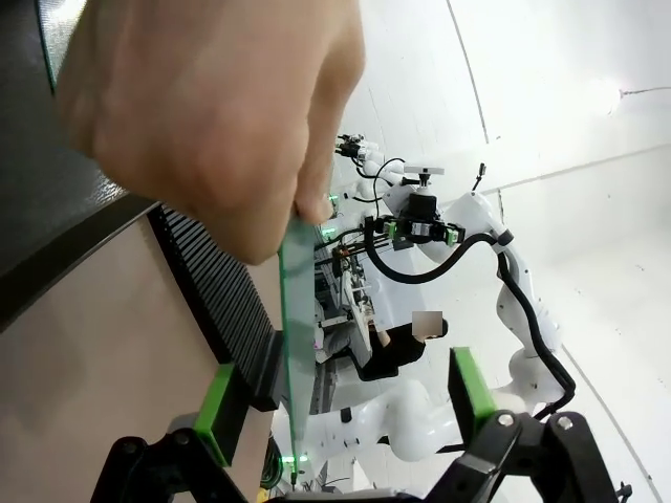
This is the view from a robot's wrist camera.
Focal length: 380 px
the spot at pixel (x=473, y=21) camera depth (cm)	332.2
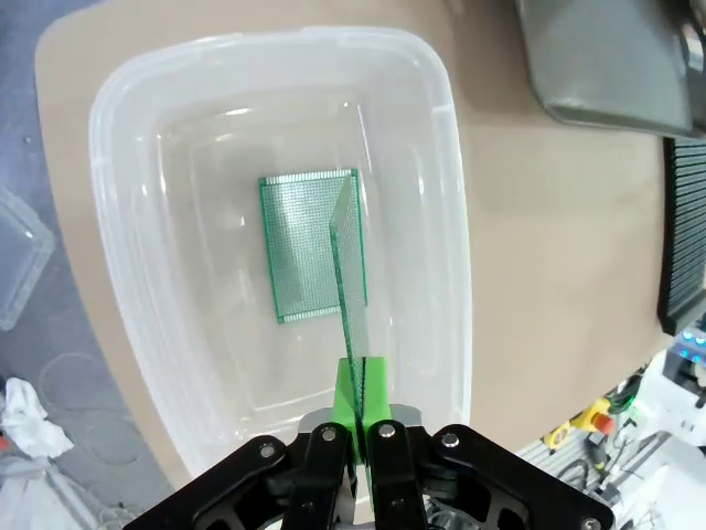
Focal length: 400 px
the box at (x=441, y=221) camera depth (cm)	26.3
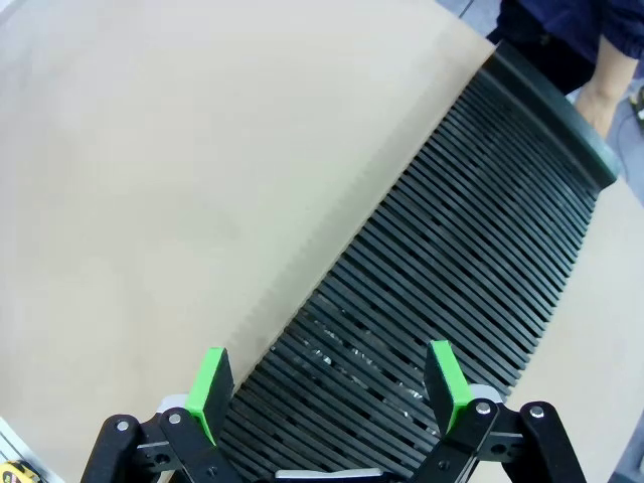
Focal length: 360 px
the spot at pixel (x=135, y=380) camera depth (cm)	22.9
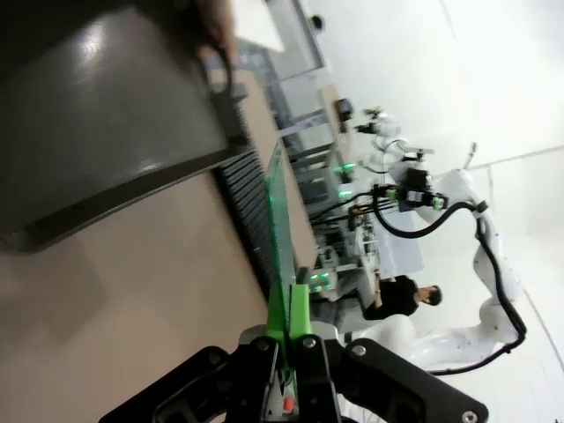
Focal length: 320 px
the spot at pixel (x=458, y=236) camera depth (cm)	420.0
